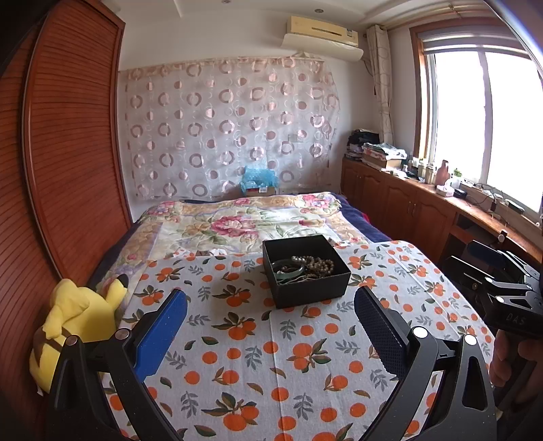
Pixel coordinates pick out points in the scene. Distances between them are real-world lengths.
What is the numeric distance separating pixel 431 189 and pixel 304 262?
1.44m

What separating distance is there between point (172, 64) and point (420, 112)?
2454mm

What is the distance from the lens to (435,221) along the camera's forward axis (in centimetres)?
111.8

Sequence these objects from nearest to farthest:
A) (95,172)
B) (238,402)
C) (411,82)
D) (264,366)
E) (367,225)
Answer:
(238,402), (264,366), (95,172), (367,225), (411,82)

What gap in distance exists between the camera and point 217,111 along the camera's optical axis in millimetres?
1755

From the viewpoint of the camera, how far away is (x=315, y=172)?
2.21m

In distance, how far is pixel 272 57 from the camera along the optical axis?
1575mm

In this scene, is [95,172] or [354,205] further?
[354,205]

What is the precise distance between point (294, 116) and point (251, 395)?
7.286ft

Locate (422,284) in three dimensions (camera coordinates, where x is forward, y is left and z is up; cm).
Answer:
(35.5, -32.7, -11.5)

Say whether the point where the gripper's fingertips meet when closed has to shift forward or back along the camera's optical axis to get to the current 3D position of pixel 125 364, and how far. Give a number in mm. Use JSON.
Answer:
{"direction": "back", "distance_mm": 84}

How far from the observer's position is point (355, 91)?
186.9 cm

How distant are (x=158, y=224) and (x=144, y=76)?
164.1cm

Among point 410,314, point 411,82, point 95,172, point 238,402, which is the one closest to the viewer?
point 238,402

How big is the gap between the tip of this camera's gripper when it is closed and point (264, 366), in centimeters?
18.1

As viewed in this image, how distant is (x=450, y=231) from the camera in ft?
3.24

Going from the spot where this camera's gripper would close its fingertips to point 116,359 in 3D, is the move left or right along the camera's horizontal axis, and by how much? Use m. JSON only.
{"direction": "left", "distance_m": 0.054}

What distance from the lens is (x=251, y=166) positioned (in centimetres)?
211.7

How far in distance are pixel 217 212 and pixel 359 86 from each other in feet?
7.02

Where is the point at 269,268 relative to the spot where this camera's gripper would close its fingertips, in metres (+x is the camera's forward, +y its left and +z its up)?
(0.219, 0.002, -0.028)

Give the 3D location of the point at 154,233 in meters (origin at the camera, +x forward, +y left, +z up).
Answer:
(1.021, 0.642, -0.017)

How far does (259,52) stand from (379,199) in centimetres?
188.9

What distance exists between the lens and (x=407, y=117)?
155.1 cm

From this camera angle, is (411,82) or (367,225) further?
(411,82)

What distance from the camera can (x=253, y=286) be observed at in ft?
1.23

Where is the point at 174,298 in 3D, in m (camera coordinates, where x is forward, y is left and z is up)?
(0.097, 0.051, -0.035)

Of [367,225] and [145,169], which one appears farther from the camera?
[145,169]
